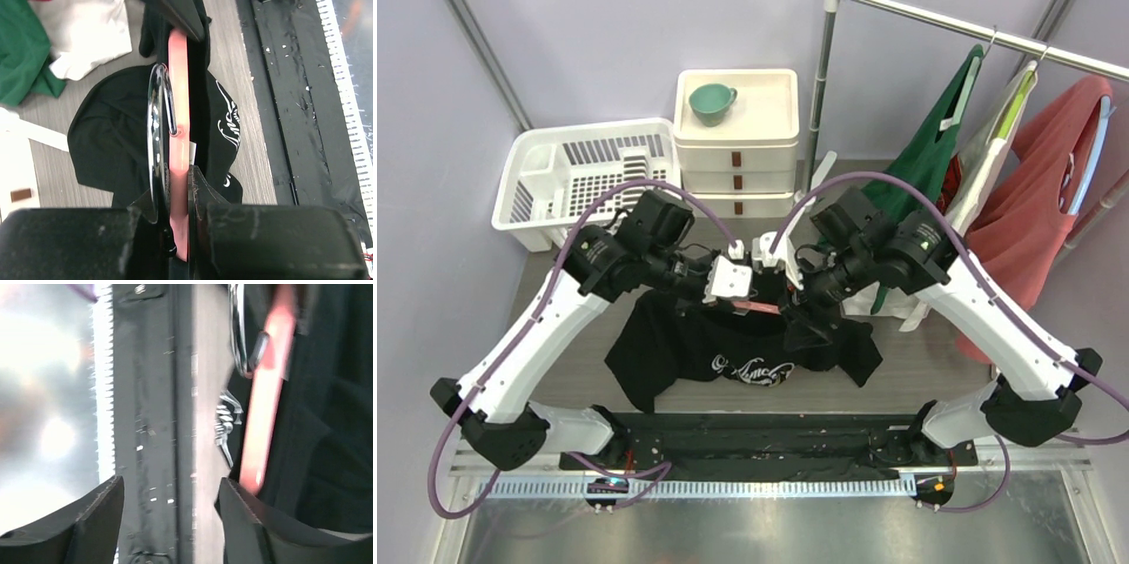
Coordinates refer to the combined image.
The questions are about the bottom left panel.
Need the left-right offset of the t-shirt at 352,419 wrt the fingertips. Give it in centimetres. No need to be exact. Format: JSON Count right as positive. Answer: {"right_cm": 23}
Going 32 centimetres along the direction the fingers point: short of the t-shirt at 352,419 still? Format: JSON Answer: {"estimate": false}
